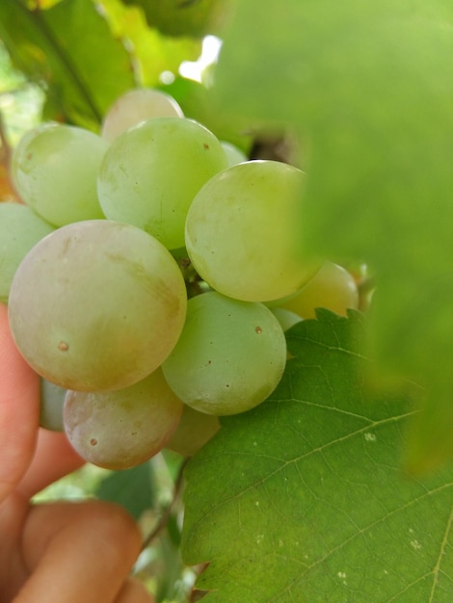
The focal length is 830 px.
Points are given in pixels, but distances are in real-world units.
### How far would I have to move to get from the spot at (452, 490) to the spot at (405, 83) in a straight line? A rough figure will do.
Approximately 2in.

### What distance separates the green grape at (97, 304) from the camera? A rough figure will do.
Approximately 3in.

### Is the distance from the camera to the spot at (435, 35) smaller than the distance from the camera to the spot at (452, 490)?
Yes.

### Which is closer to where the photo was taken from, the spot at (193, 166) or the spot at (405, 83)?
The spot at (405, 83).

